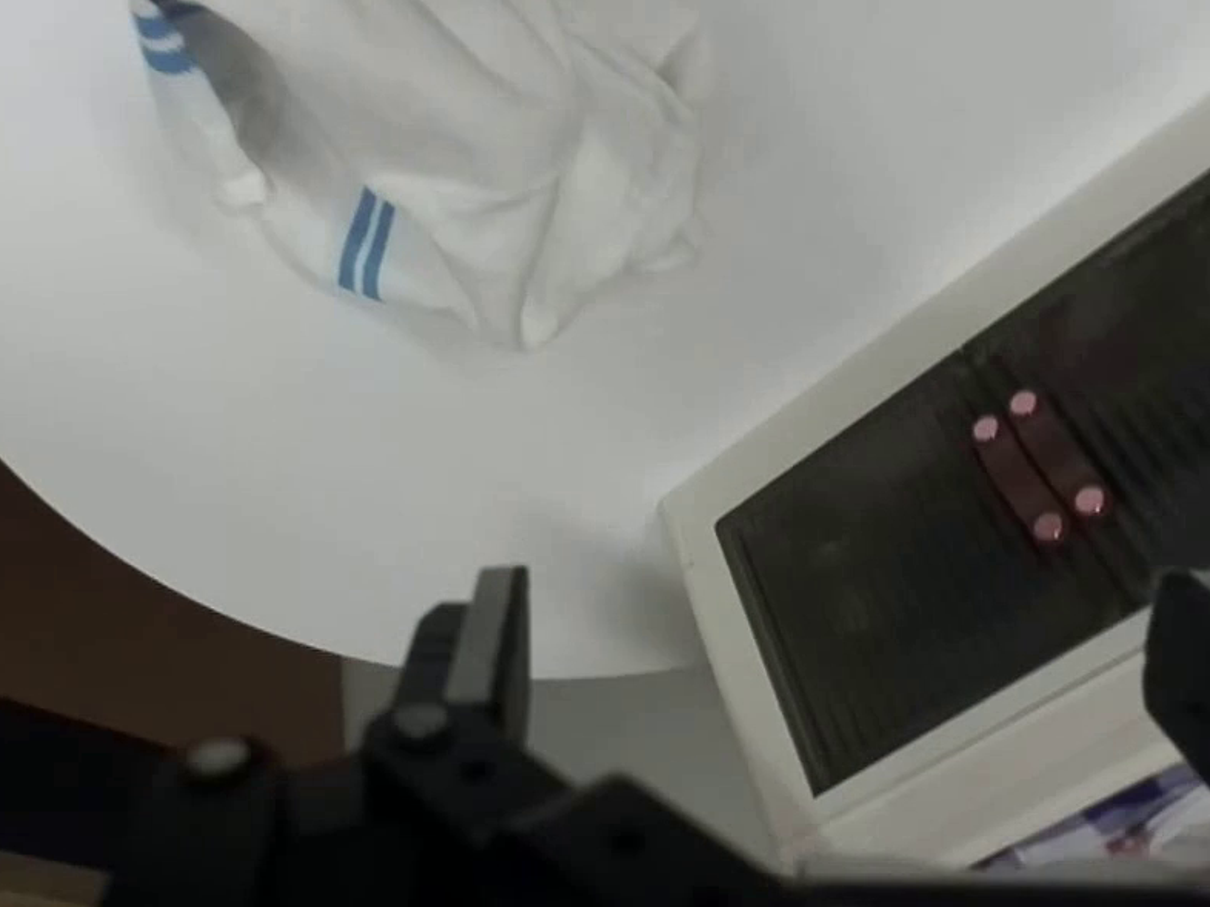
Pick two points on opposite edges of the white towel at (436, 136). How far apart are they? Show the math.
Actual size ≈ 22.4 cm
Opposite edges: (171, 136), (696, 136)
Size in the image = 696 − 171 = 525 px
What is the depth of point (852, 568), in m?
0.68
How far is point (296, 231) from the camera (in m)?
0.55
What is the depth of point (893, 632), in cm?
63.8
